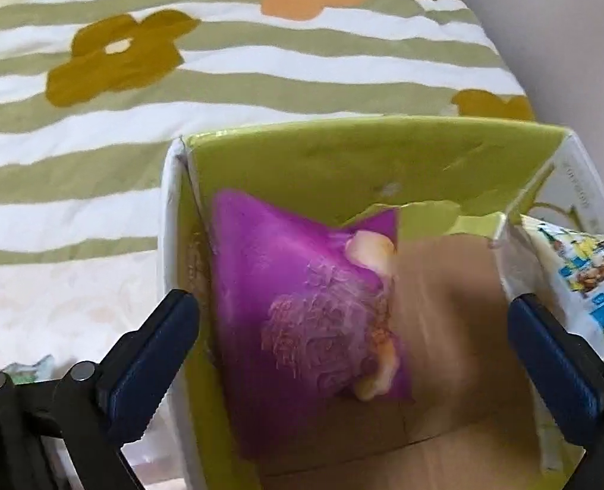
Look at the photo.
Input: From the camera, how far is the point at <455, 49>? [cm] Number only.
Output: 67.4
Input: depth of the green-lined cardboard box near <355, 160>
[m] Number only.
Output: 0.196
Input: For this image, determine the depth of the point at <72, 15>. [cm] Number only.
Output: 53.4
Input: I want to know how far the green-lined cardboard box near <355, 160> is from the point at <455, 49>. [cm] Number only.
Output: 68.3
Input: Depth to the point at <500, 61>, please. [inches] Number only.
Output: 27.0
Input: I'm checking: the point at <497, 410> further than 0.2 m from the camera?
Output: yes
